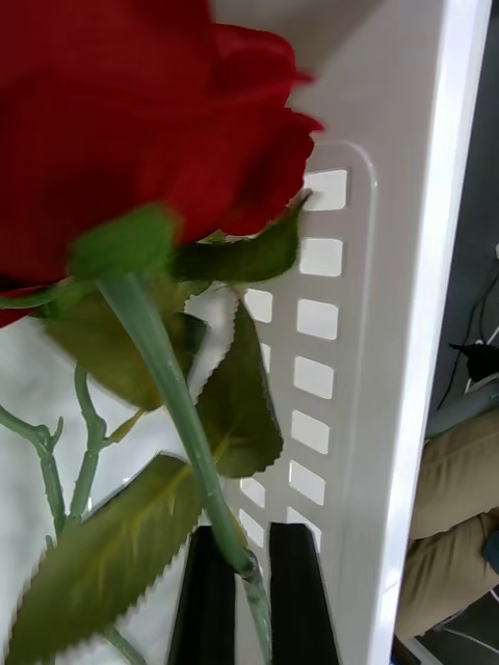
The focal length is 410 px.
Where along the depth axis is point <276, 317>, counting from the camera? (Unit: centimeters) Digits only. 17.3
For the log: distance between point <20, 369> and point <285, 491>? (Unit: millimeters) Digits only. 126
